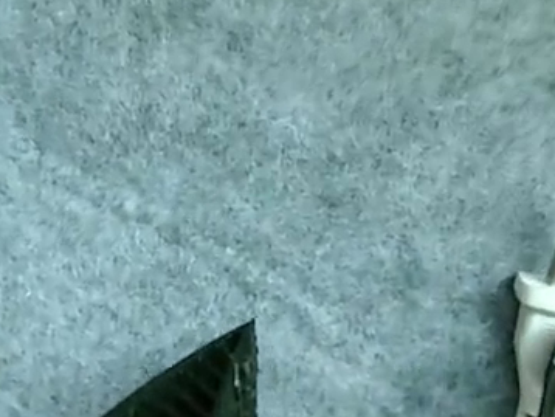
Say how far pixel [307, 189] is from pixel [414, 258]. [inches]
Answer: 0.8 inches
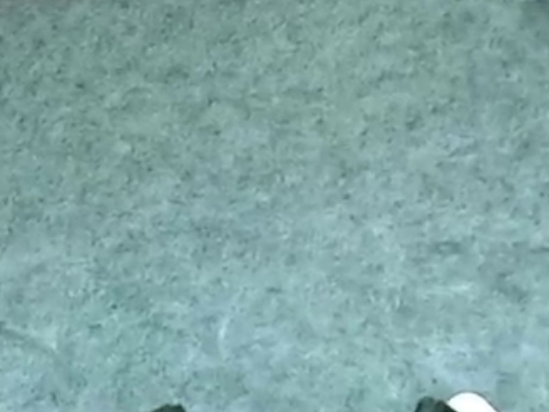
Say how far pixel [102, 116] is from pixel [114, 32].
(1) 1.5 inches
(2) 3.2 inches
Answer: 1
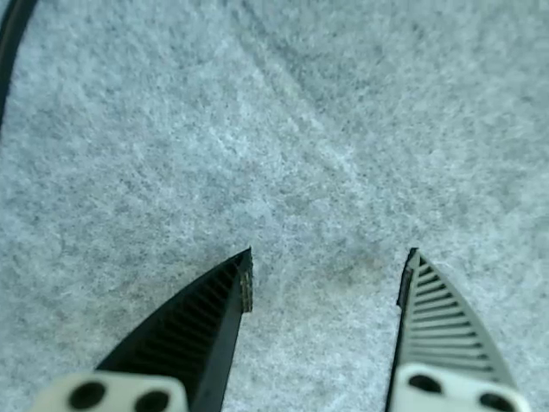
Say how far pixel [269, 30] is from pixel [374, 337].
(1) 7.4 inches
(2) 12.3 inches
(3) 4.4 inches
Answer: 3
